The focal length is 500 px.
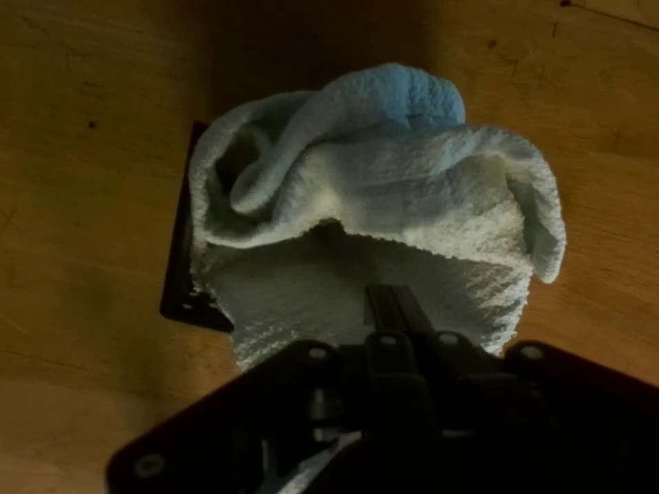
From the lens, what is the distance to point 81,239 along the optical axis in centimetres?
32.3

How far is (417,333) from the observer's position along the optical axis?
13.5cm

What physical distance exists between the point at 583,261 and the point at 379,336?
26.5cm

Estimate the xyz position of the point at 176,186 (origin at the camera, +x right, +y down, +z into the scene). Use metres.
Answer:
(-0.099, -0.039, 0.320)

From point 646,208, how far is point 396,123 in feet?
0.827

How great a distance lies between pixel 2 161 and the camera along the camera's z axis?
30.9 cm

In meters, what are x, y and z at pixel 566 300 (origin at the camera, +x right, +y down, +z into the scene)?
(0.160, 0.037, 0.351)

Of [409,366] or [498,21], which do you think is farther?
[498,21]

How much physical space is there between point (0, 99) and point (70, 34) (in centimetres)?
6.0

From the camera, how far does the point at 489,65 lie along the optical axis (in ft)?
1.033

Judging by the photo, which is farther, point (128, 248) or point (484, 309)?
point (128, 248)

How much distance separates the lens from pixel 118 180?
12.47 inches

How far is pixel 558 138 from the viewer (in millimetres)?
327

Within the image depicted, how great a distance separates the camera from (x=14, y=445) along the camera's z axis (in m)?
0.350

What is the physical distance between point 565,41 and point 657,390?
10.47 inches

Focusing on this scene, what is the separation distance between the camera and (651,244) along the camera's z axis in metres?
0.345

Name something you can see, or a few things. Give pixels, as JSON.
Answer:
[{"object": "towel", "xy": [373, 178]}]

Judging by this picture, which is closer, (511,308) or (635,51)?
(511,308)
